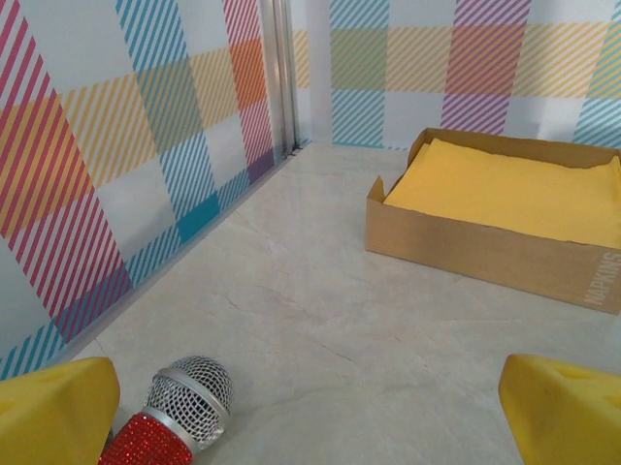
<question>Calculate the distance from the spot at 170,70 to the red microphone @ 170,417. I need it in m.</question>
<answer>around 0.363 m</answer>
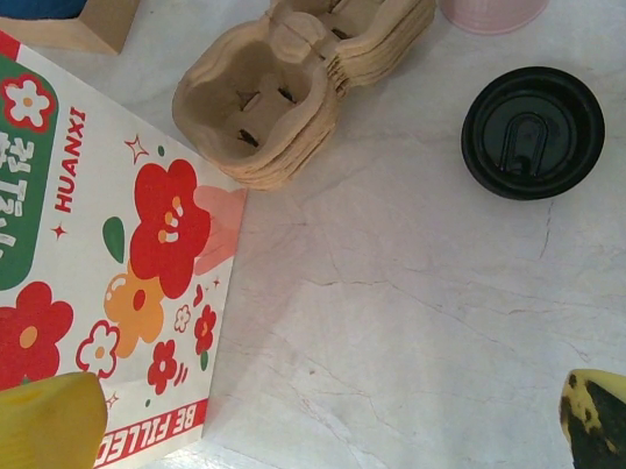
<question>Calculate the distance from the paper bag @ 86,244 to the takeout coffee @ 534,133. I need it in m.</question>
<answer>around 0.295 m</answer>
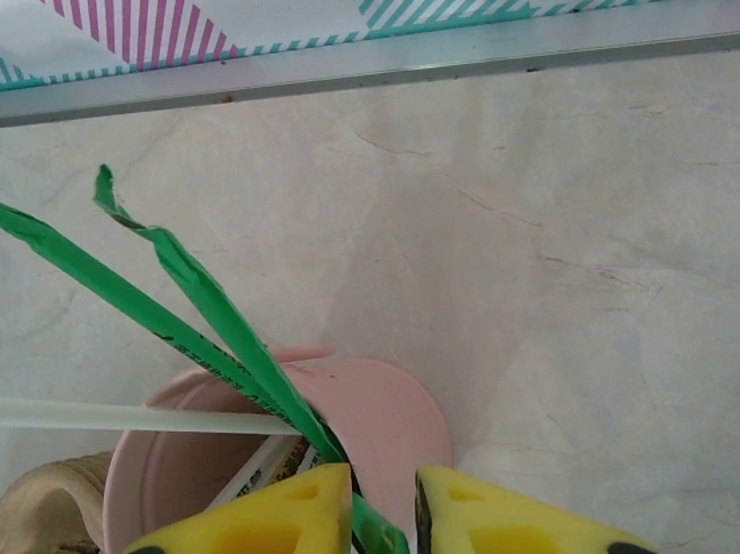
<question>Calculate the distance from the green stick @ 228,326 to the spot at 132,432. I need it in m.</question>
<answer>around 0.101 m</answer>
